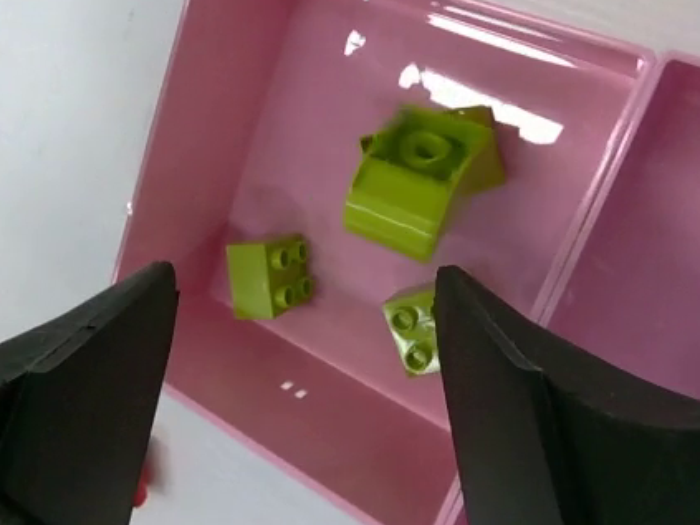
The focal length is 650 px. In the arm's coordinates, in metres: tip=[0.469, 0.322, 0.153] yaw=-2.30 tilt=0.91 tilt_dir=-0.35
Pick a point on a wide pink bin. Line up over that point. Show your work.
Wide pink bin: pixel (661, 226)
Going straight down, the gripper lands at: (397, 247)
Offset right in the image ≈ 0.076 m
Offset up in the image ≈ 0.005 m
Image right, in the arm's axes = (cos(yaw), sin(yaw)) = (cos(-2.30), sin(-2.30)) = (-0.666, -0.746)
Image up, in the arm's axes = (-sin(yaw), cos(yaw)) = (0.746, -0.666)
Move = offset right · image right + offset up · image up = 0.076 · (-0.666, -0.746) + 0.005 · (0.746, -0.666) = (-0.047, -0.060) m
Target = tip + move = (0.469, 0.322) + (-0.047, -0.060) = (0.422, 0.262) m
Distance to move = √((-0.047)² + (-0.060)²) = 0.076 m
Already lined up (within 0.02 m)? 0.076 ≥ 0.02, so no
